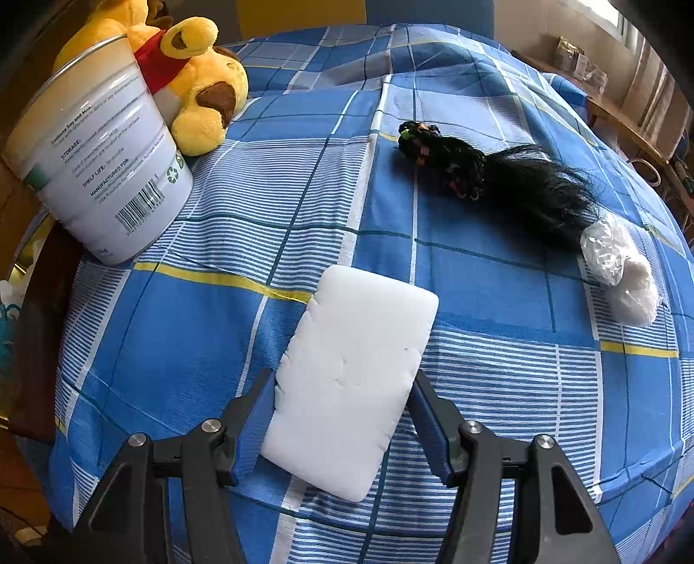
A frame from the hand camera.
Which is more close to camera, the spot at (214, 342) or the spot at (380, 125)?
the spot at (214, 342)
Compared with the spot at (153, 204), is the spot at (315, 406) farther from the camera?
no
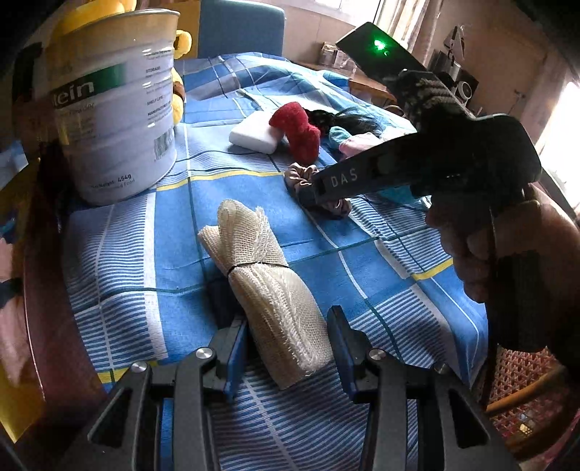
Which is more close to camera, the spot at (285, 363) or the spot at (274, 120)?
the spot at (285, 363)
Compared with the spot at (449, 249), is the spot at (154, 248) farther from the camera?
yes
